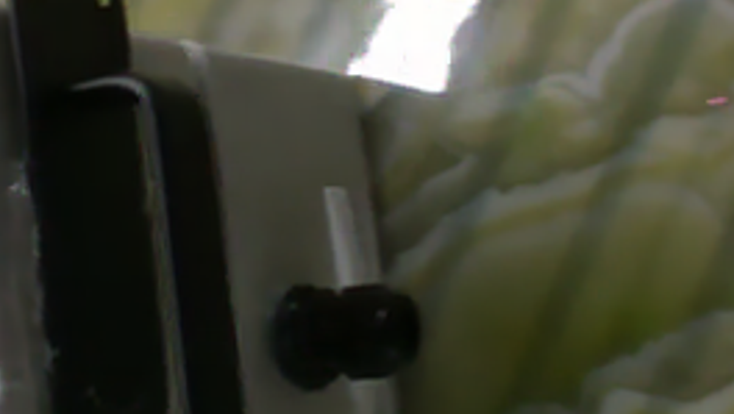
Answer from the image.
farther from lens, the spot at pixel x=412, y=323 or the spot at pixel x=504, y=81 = The spot at pixel x=504, y=81.
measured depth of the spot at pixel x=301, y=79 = 15.3in.
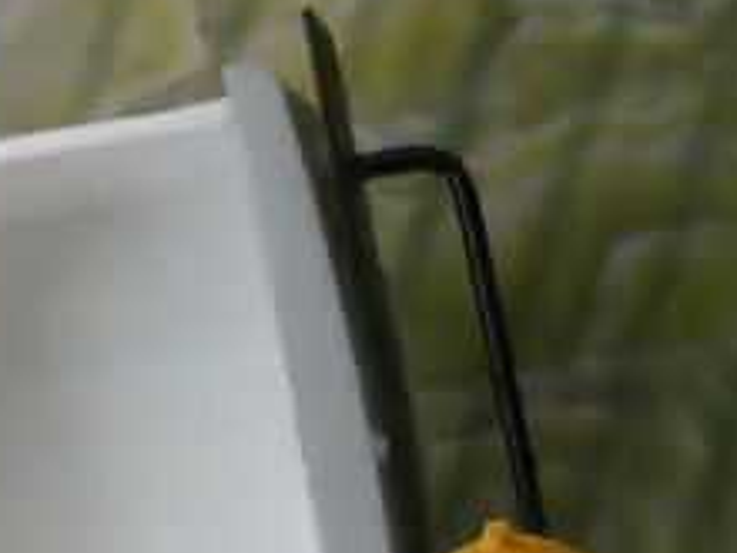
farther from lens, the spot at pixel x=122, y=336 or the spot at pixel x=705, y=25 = The spot at pixel x=705, y=25.
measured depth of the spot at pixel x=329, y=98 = 13.4in.
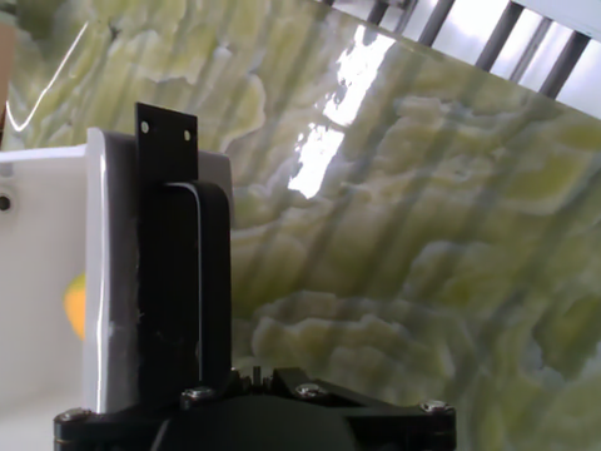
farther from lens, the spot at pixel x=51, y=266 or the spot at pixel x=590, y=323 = The spot at pixel x=51, y=266.
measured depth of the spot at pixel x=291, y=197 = 15.8in.
